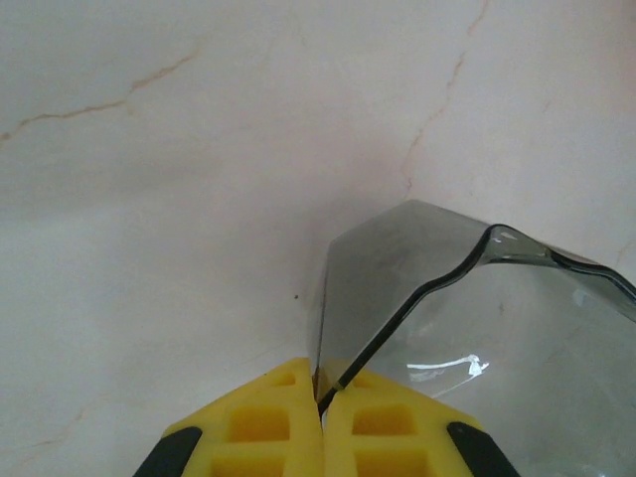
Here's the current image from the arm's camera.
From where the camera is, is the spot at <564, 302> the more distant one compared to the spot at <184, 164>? yep
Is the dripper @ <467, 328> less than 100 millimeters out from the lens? nope
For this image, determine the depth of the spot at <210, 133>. 151 millimeters
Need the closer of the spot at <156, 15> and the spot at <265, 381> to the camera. the spot at <265, 381>
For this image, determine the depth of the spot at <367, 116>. 173 millimeters
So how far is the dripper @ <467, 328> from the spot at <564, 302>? 60 millimeters
